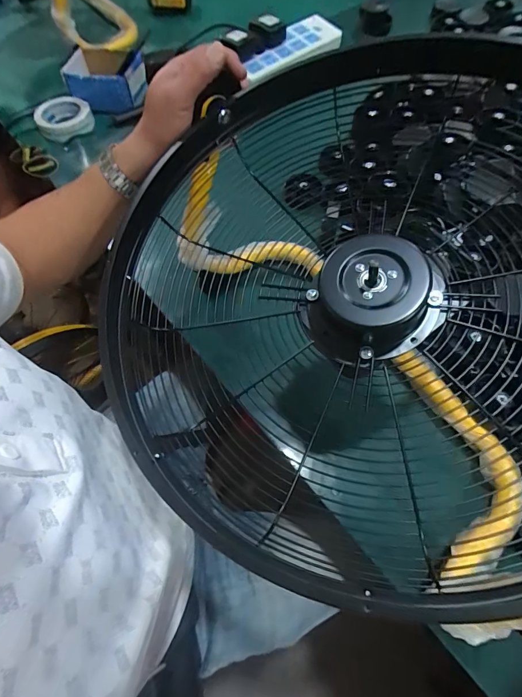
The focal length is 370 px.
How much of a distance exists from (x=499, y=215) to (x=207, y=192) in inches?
18.14

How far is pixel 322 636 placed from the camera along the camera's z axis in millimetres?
1011

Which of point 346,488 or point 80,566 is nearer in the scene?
point 80,566

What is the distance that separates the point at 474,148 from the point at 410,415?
0.507 m

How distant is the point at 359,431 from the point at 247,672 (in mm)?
977

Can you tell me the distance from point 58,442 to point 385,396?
347mm

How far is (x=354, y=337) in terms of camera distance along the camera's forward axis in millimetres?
327

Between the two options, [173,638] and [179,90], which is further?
[173,638]

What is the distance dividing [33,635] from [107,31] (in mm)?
1457

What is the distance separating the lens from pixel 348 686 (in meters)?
0.924

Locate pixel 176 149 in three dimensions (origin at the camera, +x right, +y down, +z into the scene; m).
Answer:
(-0.081, -0.192, 0.360)

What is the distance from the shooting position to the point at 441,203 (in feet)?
2.104

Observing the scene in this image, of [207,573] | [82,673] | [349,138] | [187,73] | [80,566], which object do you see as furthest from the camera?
[349,138]

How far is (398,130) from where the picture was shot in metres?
0.675

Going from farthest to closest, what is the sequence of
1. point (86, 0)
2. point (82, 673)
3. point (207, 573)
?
point (86, 0), point (207, 573), point (82, 673)

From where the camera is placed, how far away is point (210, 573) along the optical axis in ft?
1.615

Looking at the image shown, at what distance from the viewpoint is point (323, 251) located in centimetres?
36.5

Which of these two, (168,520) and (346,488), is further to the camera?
(346,488)

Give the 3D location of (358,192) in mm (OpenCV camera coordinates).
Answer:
(167, -268, 642)

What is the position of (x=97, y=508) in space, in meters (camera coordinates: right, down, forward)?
(-0.117, 0.114, 0.265)

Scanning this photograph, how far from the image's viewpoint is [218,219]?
462mm

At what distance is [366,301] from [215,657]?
46.9 centimetres

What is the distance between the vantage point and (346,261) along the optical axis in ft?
1.015
